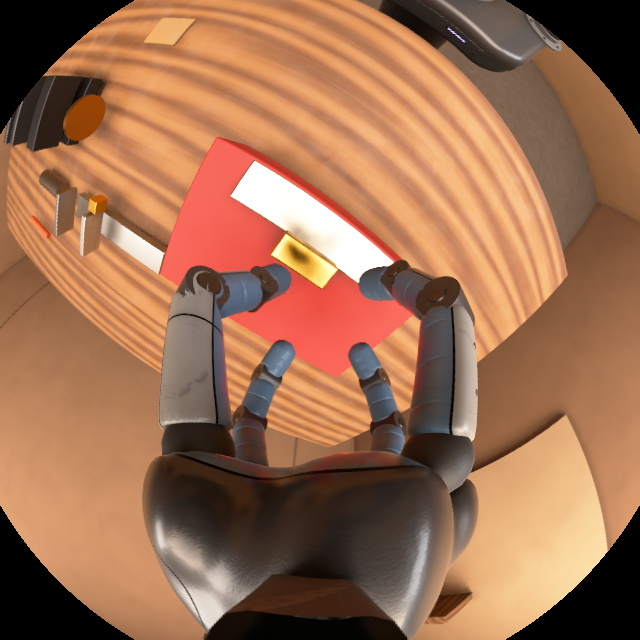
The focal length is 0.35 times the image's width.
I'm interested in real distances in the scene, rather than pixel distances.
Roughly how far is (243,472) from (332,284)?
174mm

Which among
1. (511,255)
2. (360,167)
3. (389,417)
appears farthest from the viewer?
(511,255)

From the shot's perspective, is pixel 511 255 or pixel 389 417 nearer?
pixel 389 417

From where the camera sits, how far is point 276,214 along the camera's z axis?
0.510 ft

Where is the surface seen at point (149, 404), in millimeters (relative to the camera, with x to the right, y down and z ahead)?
(-1086, 538, 1056)

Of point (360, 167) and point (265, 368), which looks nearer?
point (265, 368)

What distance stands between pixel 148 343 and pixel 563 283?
7.173 feet

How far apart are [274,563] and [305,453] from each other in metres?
1.87

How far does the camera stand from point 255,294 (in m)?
0.09

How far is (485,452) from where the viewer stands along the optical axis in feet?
3.03

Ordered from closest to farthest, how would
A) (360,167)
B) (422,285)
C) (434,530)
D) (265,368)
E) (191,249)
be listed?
(434,530)
(422,285)
(265,368)
(191,249)
(360,167)

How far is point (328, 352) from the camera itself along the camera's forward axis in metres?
0.24

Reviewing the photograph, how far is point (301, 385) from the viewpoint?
1.521ft

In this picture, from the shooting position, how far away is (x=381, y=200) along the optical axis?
24.5 cm

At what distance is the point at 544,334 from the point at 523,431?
63.6 cm

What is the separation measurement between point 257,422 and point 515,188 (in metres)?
0.43

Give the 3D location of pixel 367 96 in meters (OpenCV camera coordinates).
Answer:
(0.056, -0.263, 0.163)

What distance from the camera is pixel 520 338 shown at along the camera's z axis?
1.09 m

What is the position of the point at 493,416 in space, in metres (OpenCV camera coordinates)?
(1.099, 0.611, 1.017)

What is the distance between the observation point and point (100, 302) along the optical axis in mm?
351

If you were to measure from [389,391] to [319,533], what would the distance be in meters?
0.12

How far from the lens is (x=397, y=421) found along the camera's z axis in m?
0.12

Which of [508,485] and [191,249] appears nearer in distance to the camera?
[191,249]
